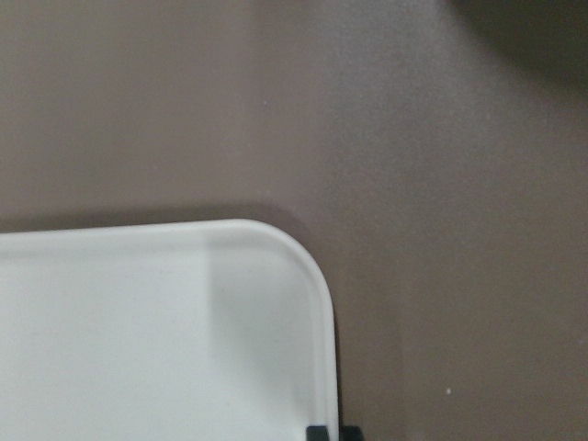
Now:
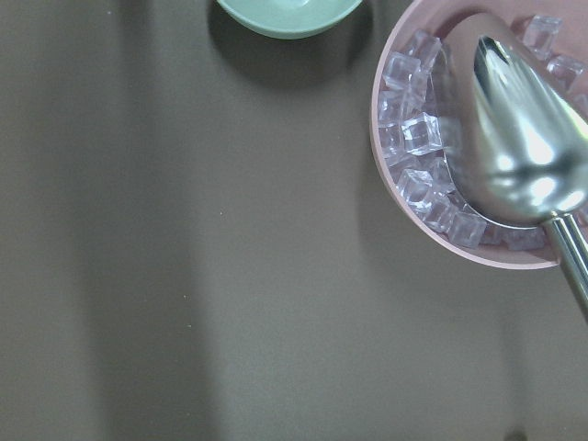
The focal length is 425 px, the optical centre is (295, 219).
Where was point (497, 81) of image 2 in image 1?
out of view
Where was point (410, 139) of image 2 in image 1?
out of view
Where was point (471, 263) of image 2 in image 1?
out of view
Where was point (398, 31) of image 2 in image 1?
out of view
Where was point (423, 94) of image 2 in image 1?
out of view
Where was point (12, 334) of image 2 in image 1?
out of view
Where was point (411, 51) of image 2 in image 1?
out of view
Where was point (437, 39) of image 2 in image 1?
out of view
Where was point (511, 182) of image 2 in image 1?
out of view
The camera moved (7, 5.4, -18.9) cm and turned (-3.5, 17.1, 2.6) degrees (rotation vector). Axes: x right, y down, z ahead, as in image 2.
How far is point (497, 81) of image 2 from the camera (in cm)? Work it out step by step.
Match in image 1: out of view, so can't triangulate
Depth by eye ~ 27.8 cm
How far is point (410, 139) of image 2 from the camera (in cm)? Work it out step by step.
Match in image 1: out of view, so can't triangulate
Depth by eye ~ 29.8 cm
